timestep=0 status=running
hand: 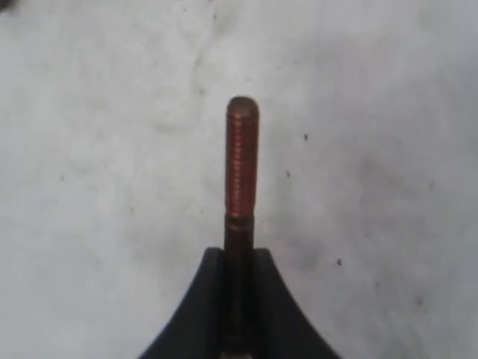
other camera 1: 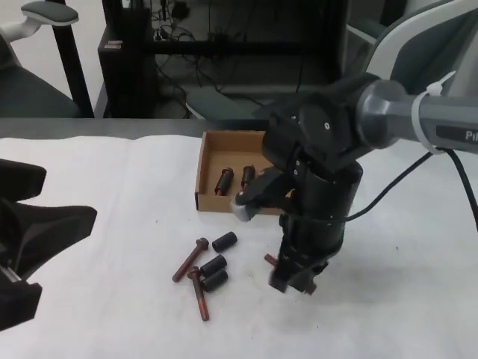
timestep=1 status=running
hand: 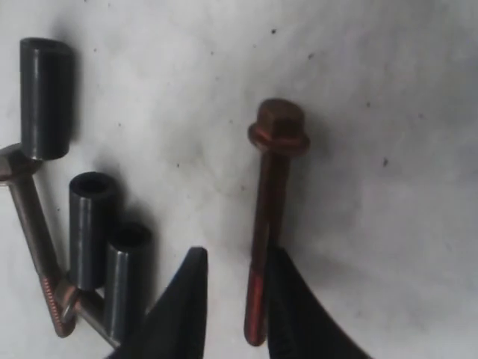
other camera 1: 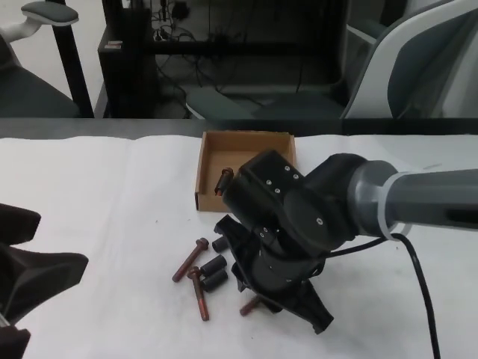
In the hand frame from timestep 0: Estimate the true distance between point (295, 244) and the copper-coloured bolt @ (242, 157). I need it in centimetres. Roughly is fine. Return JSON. {"result_cm": 7}
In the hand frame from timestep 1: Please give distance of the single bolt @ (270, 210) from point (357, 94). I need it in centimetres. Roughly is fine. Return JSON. {"result_cm": 4}
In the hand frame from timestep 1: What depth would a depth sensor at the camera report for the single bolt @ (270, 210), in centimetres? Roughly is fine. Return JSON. {"result_cm": 11}
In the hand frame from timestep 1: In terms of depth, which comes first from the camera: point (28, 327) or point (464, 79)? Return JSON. {"result": "point (464, 79)"}
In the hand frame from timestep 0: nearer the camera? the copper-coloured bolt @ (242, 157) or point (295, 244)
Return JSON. {"result": "copper-coloured bolt @ (242, 157)"}
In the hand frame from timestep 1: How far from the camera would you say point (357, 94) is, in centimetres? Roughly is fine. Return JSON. {"result_cm": 10}
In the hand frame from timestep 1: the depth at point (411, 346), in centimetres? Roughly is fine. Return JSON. {"result_cm": 12}
